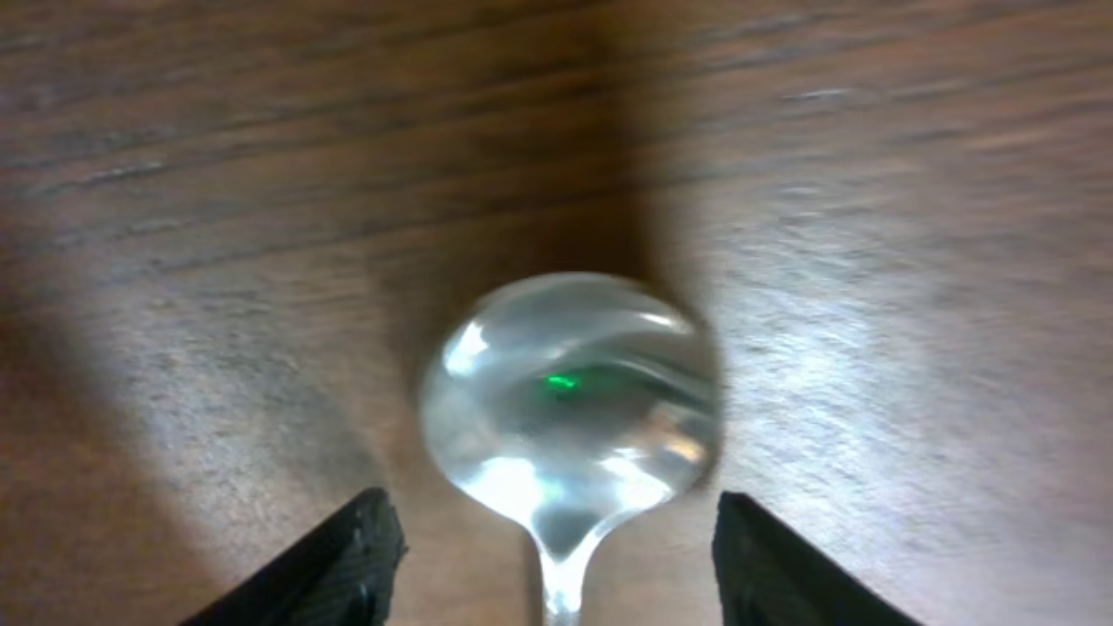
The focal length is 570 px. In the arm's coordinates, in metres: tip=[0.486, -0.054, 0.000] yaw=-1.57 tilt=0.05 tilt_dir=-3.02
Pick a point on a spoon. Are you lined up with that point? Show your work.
Spoon: pixel (569, 390)
Where the gripper would land: (550, 517)
Error right in the picture ~ 0.003 m
Error up in the picture ~ 0.027 m
Picture right, in the arm's axes = (cos(yaw), sin(yaw)) = (cos(-1.57), sin(-1.57)) = (0.001, -1.000)
Picture up, in the arm's axes = (-sin(yaw), cos(yaw)) = (1.000, 0.001)
Move = error right * picture right + error up * picture up = 0.003 * (0.001, -1.000) + 0.027 * (1.000, 0.001) = (0.027, -0.003) m
Target = tip + move = (0.486, -0.054) + (0.027, -0.003) = (0.513, -0.057) m
Distance to move = sqrt(0.027**2 + (-0.003)**2) = 0.027 m
Lined up (within 0.02 m)? 0.027 >= 0.02, so no
